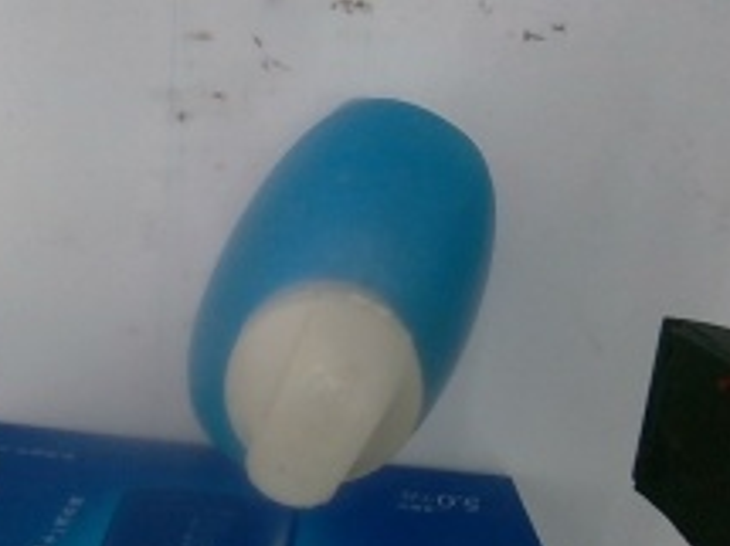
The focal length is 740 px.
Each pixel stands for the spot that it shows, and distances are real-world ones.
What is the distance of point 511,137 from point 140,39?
5.92 inches

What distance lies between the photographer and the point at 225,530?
0.835ft

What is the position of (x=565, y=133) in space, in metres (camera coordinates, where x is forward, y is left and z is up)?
(0.305, -0.075, 0.054)

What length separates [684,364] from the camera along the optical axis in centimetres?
9.6

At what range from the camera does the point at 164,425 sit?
0.315 meters

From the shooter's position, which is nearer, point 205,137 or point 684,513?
point 684,513

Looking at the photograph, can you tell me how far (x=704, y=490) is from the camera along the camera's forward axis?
9.3 centimetres

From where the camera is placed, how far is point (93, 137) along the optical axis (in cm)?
29.0

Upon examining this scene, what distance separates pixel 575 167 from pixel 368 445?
217 millimetres

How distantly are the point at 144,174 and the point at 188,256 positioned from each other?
3.8 cm

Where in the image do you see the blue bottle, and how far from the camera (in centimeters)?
(348, 286), 12.6 centimeters

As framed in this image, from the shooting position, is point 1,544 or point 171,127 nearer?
point 1,544

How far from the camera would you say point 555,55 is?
29.9cm

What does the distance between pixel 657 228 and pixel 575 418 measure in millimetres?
84

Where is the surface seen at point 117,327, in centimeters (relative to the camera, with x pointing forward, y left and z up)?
(30.6, 10.7, -2.3)

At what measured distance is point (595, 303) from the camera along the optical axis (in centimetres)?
31.9

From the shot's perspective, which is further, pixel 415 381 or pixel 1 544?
pixel 1 544

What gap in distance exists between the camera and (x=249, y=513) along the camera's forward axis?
0.875ft
